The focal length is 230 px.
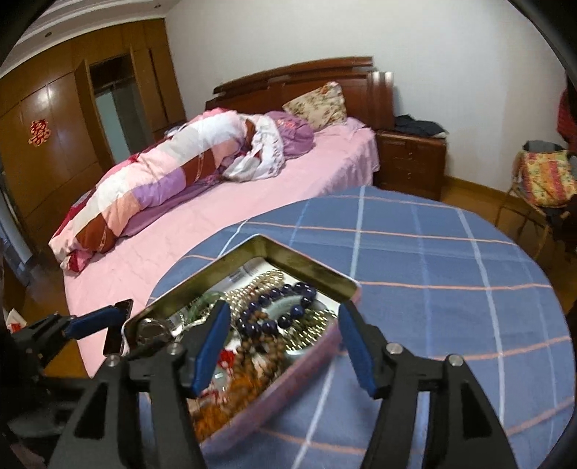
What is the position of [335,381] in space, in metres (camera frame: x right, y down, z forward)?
(0.042, 0.125, 0.160)

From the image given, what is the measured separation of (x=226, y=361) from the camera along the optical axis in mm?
170

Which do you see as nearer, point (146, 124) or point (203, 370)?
point (203, 370)

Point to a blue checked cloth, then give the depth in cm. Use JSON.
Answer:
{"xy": [434, 272], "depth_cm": 22.9}

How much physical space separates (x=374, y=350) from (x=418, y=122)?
6.140ft

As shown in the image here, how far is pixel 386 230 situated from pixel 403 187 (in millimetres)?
1439

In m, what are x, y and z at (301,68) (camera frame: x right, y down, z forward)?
(0.125, -1.433, 1.547)

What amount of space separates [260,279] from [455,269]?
25.0 cm

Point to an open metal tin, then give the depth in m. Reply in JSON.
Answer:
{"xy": [310, 269], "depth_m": 0.234}

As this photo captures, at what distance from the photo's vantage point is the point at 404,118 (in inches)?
57.08

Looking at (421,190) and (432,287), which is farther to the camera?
(421,190)

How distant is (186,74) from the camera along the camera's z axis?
2234mm

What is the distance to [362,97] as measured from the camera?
1406mm

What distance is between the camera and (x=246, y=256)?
10.84 inches

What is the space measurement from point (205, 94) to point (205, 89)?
0.237ft

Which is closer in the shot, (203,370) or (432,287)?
(203,370)

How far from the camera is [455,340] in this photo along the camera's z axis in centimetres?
15.9

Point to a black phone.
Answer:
(118,327)

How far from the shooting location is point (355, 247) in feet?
0.948

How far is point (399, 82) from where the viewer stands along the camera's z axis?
1.340 m

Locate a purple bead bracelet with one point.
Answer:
(264, 300)
